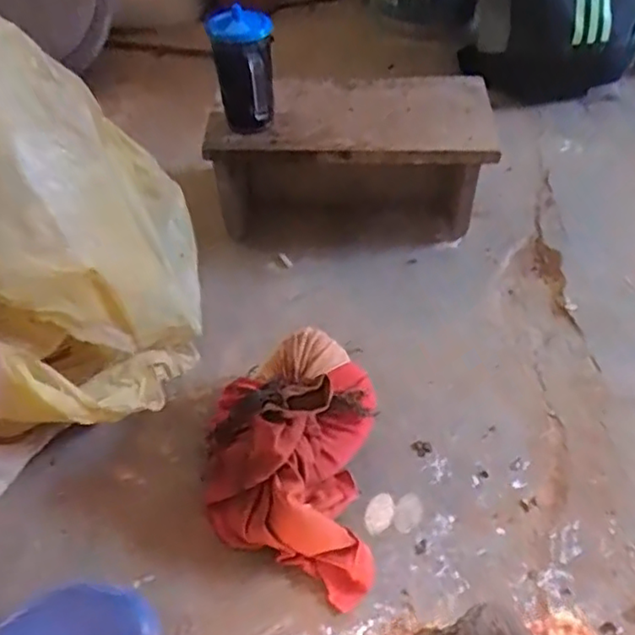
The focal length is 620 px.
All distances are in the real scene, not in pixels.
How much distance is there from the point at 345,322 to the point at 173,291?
0.768 ft

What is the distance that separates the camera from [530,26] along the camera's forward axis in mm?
1043

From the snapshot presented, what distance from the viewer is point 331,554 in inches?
23.08

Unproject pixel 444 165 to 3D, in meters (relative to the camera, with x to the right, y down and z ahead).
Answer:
(0.169, -0.201, 0.821)

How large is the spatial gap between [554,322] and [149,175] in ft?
1.769

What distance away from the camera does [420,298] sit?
83.1 centimetres

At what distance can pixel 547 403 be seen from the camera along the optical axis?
0.716 m

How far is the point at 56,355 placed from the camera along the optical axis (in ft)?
2.258

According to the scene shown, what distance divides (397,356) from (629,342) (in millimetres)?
292

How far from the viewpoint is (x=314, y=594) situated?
58.6 cm

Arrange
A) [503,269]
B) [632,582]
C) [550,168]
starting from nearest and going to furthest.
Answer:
1. [632,582]
2. [503,269]
3. [550,168]

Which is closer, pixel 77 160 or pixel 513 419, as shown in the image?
pixel 77 160

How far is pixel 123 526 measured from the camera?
64.3 centimetres

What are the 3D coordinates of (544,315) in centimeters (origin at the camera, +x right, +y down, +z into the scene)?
(30.0, -0.3, 81.0)

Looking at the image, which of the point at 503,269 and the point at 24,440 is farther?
the point at 503,269

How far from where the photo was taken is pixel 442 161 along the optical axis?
80.7cm

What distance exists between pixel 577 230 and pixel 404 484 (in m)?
0.506

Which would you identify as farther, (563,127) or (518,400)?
(563,127)

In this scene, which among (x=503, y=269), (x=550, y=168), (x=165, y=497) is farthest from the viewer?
(x=550, y=168)

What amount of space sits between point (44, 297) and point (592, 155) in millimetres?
881

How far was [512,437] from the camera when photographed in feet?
2.263

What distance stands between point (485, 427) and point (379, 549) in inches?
7.44

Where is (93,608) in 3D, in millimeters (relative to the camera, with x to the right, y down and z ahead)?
(-189, 245, 525)
